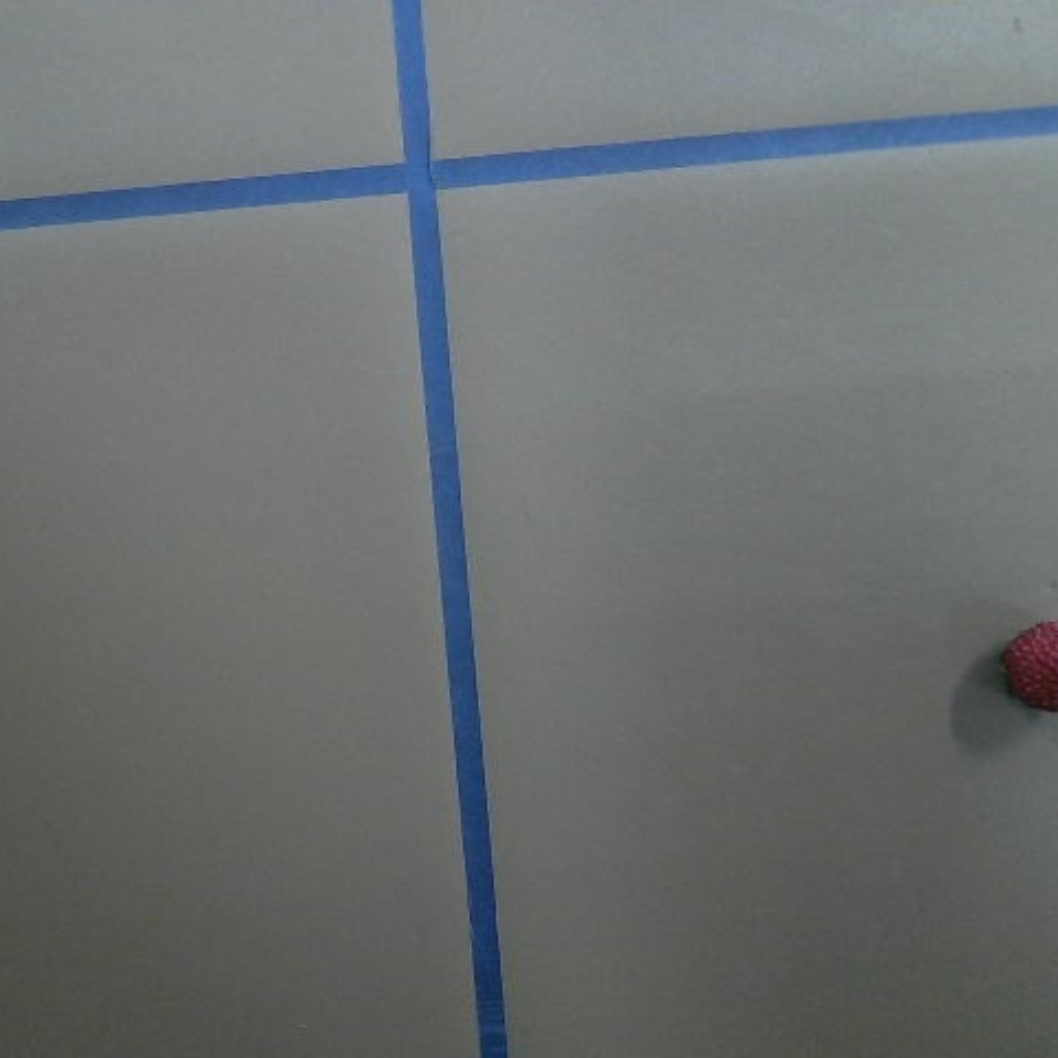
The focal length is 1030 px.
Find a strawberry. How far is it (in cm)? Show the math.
Pixel: (1052, 660)
Edge pixels: (1051, 622), (1051, 710)
Size in pixels = 710 - 622 = 88 px
True size ~ 2.9 cm
Distance = focal length * true size / size in pixels = 1030 * 2.9 / 88 = 33.9 cm
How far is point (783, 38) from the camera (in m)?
0.344
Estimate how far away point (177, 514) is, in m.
0.355
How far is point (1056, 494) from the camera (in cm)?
35.1
